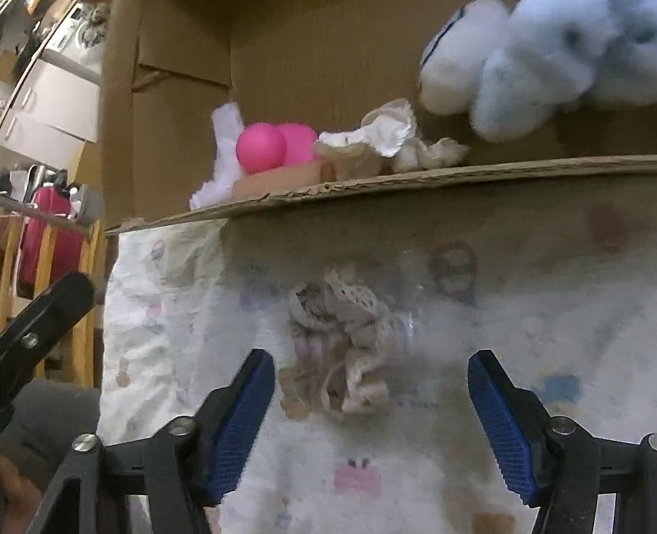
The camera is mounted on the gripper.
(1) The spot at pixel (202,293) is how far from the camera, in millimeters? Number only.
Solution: 215
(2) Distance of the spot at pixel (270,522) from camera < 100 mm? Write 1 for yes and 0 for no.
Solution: 0
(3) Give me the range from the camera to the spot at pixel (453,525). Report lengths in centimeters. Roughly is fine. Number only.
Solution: 11
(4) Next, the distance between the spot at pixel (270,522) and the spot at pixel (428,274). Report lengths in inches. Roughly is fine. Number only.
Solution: 6
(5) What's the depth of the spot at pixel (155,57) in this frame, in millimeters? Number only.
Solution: 172
